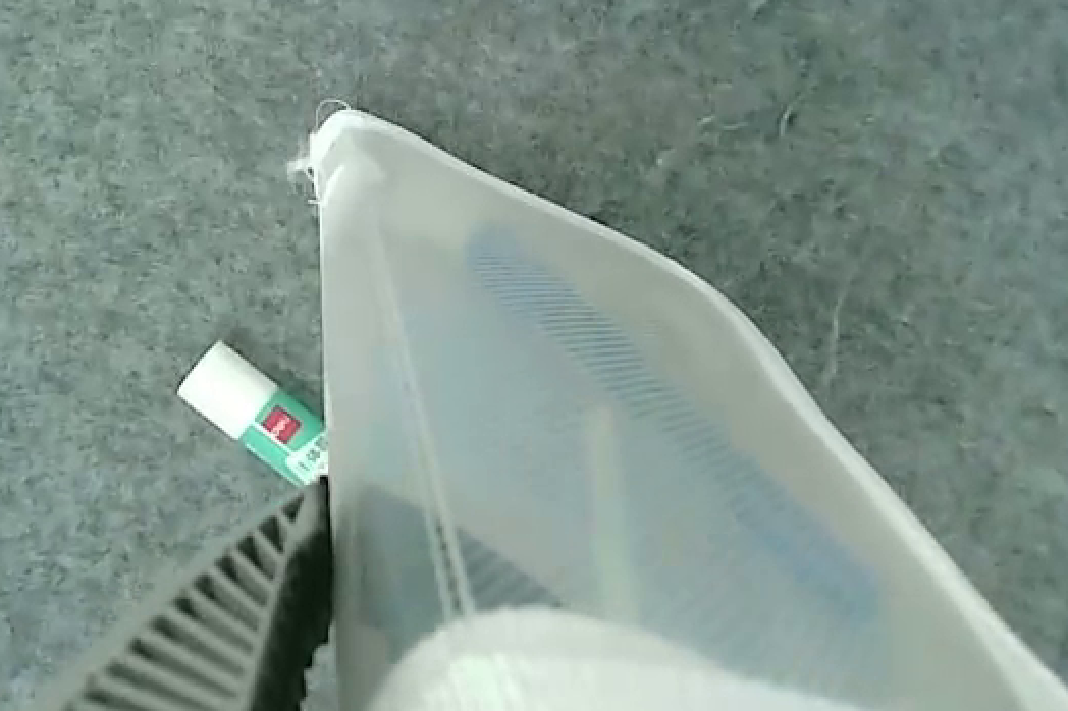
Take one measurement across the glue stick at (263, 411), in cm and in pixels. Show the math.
Actual span: about 1.8 cm
Opposite edges: (240, 441), (280, 390)
Span in the image = sqrt((280 - 240)^2 + (441 - 390)^2) = 65 px
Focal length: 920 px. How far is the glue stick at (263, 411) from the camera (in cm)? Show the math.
Depth = focal length * actual span / span in the image = 920 * 1.8 / 65 = 25.5 cm
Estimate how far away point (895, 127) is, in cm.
28.9
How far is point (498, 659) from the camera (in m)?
0.10
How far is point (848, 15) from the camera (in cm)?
28.6
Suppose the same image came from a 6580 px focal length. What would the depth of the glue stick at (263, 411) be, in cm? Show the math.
Depth = focal length * actual span / span in the image = 6580 * 1.8 / 65 = 182.2 cm
